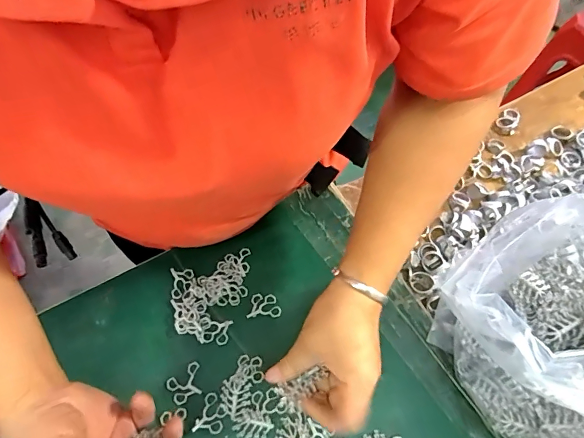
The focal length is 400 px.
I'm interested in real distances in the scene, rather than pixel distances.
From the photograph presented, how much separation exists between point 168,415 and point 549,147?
0.56m

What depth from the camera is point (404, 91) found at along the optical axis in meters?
0.31

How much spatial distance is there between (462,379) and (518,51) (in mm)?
279

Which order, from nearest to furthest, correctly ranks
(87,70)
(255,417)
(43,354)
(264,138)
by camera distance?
(87,70) < (264,138) < (43,354) < (255,417)

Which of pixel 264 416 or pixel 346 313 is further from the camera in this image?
pixel 264 416

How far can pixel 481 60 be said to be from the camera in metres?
0.22

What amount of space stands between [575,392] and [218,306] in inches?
12.08

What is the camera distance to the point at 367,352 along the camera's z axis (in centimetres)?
30.2

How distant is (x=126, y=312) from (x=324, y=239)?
0.23 meters

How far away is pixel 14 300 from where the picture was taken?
311mm

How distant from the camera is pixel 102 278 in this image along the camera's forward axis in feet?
3.83

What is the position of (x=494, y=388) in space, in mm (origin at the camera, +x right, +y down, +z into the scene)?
(176, 146, 344)

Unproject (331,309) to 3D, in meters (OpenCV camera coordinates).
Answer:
(0.030, 0.070, 0.305)

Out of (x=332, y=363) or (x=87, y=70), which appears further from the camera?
(x=332, y=363)

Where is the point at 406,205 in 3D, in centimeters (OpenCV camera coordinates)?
(8.9, -1.0, 30.8)

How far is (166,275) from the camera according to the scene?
0.44 meters

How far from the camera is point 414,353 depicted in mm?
401

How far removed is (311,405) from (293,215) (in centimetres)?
22.9

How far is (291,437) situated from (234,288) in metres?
0.15

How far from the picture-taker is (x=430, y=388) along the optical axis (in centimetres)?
38.6

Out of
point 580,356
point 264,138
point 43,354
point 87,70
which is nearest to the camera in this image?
point 87,70

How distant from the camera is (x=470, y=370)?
361mm

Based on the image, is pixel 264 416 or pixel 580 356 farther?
pixel 264 416
